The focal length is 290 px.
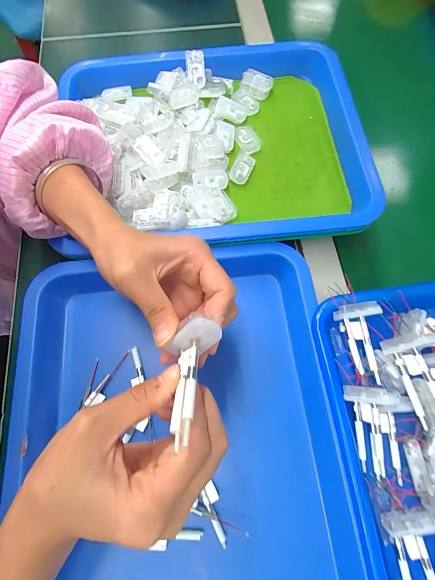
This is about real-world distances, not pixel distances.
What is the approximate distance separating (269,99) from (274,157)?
9.7 cm

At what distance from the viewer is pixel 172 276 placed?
0.695 feet

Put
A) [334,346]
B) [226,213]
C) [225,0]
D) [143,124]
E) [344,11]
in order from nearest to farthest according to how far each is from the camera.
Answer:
[334,346], [226,213], [143,124], [225,0], [344,11]

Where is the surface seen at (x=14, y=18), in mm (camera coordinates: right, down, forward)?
(-698, -936, 1008)

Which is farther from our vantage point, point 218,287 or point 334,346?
point 334,346

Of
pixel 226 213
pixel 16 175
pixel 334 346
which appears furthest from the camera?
pixel 226 213

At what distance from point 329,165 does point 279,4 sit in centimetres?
60.6

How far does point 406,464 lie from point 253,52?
452 mm

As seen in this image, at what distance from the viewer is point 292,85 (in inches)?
14.77

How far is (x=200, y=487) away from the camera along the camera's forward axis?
14.8cm

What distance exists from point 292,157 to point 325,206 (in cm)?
7.1

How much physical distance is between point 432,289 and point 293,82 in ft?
1.003

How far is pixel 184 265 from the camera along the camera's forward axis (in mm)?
196

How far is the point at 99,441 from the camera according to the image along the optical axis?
0.479 feet

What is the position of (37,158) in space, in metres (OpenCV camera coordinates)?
(-0.141, -0.103, 0.229)

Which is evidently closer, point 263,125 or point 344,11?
point 263,125

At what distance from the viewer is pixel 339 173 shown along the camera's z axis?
1.056ft

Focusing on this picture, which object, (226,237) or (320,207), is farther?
(320,207)

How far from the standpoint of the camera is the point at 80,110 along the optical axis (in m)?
0.287

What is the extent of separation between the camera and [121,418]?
0.152 metres

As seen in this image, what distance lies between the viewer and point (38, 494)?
142 mm

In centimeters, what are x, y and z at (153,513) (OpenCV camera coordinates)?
(-2.8, 9.7, 12.7)

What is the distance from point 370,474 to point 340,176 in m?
0.283
